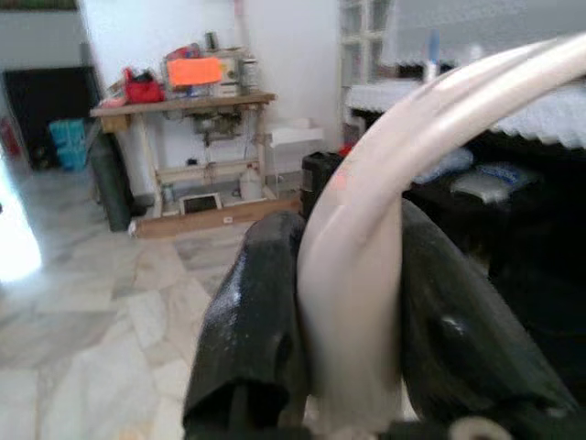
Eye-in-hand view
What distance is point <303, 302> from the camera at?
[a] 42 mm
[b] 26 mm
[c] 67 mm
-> c
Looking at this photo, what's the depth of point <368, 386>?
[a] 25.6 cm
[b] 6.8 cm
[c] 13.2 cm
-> b
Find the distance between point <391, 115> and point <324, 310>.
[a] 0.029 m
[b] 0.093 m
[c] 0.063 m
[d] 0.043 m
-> d
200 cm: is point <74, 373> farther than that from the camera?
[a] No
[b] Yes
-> a
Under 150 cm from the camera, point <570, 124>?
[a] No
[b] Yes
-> b
